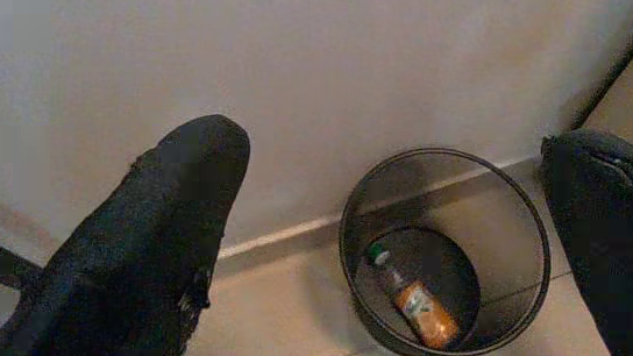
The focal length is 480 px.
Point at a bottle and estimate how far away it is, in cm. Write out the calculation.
Location: (421, 310)
Endpoints: (368, 248), (449, 343)
Size in the image = √((449 - 368)² + (343 - 248)²) = 125 px
True size ≈ 17.7 cm
Distance = focal length · true size / size in the image = 480 · 17.7 / 125 = 68.0 cm
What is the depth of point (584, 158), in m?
0.085
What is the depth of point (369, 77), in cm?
47.2
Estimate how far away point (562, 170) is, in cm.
9.3
